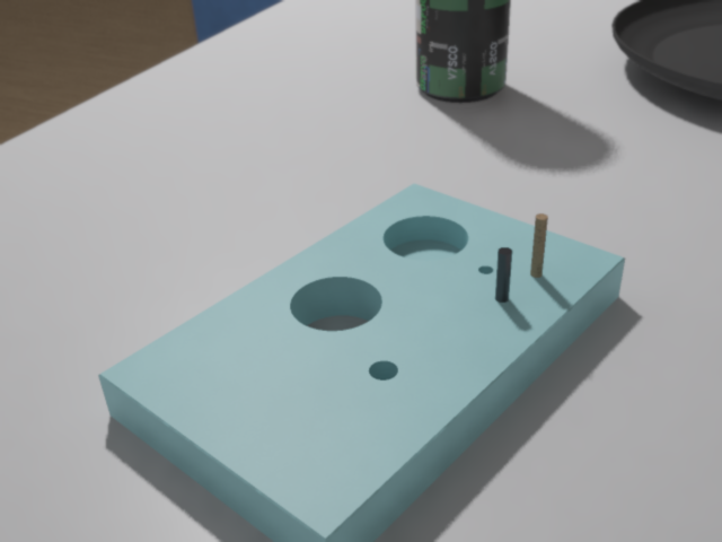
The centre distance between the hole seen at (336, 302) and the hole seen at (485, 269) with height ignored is 2 inches.
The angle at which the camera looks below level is 34 deg.
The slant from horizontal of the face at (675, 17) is 27 deg.
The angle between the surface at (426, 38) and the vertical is 0 deg.
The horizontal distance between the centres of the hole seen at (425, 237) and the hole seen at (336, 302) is 2 inches.
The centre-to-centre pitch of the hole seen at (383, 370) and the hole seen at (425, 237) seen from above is 3 inches.
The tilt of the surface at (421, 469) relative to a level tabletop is 90 deg.
